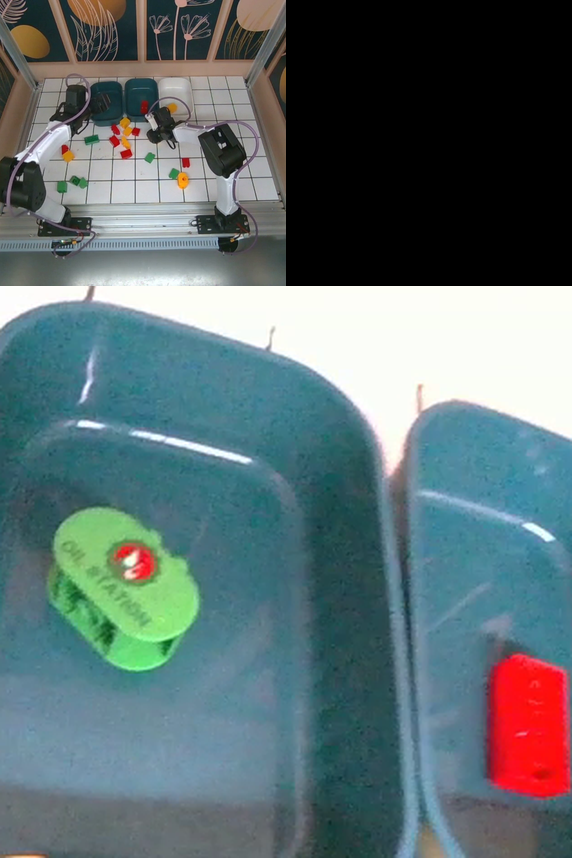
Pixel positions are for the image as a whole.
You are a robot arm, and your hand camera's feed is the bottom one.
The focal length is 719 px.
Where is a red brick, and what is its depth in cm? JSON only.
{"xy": [527, 721], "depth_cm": 35.0}
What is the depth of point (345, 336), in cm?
42.1
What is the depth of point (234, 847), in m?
0.285
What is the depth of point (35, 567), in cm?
29.6
